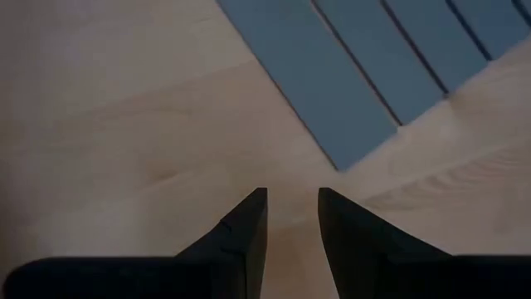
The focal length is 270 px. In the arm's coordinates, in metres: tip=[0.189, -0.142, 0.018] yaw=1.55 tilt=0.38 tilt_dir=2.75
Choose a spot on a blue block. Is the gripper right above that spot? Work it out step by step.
Blue block: pixel (445, 44)
Going straight down, the gripper lands at: (277, 188)
Error right in the picture ≈ 0.099 m
Error up in the picture ≈ 0.082 m
Picture right, in the arm's axes = (cos(yaw), sin(yaw)) = (cos(1.55), sin(1.55)) = (0.021, 1.000)
Picture up, in the arm's axes = (-sin(yaw), cos(yaw)) = (-1.000, 0.021)
Move = error right * picture right + error up * picture up = 0.099 * (0.021, 1.000) + 0.082 * (-1.000, 0.021) = (-0.080, 0.101) m
New position = tip + move = (0.189, -0.142) + (-0.080, 0.101) = (0.109, -0.041) m
Length of the move = sqrt((-0.080)^2 + 0.101^2) = 0.129 m
Lined up (within 0.02 m)? 0.129 >= 0.02, so no
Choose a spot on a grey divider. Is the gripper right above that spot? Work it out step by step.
Grey divider: pixel (304, 61)
Going straight down, the gripper lands at: (277, 188)
Error right in the picture ≈ 0.015 m
Error up in the picture ≈ 0.068 m
Picture right, in the arm's axes = (cos(yaw), sin(yaw)) = (cos(1.55), sin(1.55)) = (0.021, 1.000)
Picture up, in the arm's axes = (-sin(yaw), cos(yaw)) = (-1.000, 0.021)
Move = error right * picture right + error up * picture up = 0.015 * (0.021, 1.000) + 0.068 * (-1.000, 0.021) = (-0.068, 0.016) m
New position = tip + move = (0.189, -0.142) + (-0.068, 0.016) = (0.121, -0.126) m
Length of the move = sqrt((-0.068)^2 + 0.016^2) = 0.070 m
Lined up (within 0.02 m)? 0.070 >= 0.02, so no
